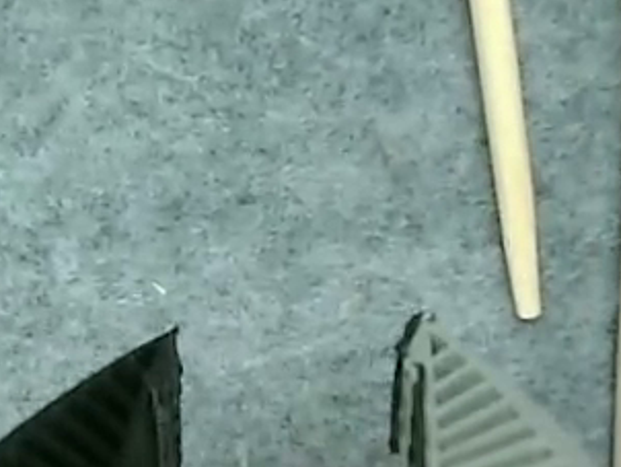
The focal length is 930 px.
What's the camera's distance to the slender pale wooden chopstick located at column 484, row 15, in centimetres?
13.6
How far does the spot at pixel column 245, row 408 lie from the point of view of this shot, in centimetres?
16.2
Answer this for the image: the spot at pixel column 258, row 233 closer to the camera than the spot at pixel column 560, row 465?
No
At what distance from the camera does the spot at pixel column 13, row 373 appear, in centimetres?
15.6
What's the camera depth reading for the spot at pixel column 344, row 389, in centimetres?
16.2
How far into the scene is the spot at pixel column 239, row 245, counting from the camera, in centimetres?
14.9
